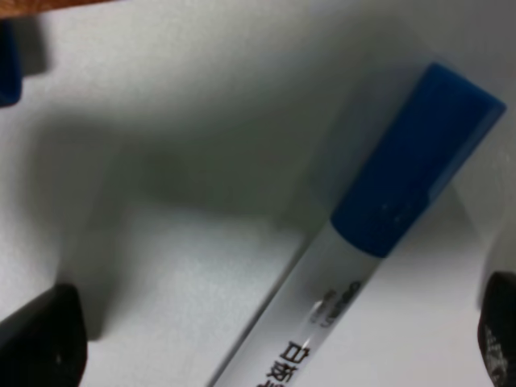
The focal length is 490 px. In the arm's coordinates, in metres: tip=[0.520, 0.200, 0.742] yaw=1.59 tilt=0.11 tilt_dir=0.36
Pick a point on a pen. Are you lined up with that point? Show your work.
Pen: at (355, 267)
Spot straight below the gripper: (275, 315)
Gap right in the image ≈ 0.016 m
Gap up in the image ≈ 0.024 m
Image right, in the arm's axes = (cos(yaw), sin(yaw)) = (cos(1.59), sin(1.59)) = (-0.019, 1.000)
Image up, in the arm's axes = (-sin(yaw), cos(yaw)) = (-1.000, -0.019)
Move = gap right × image right + gap up × image up = 0.016 × (-0.019, 1.000) + 0.024 × (-1.000, -0.019) = (-0.024, 0.016) m
Target = tip + move = (0.520, 0.200) + (-0.024, 0.016) = (0.496, 0.216) m
Length of the move = √((-0.024)² + 0.016²) = 0.029 m
Lined up (within 0.02 m)? 0.029 ≥ 0.02, so no
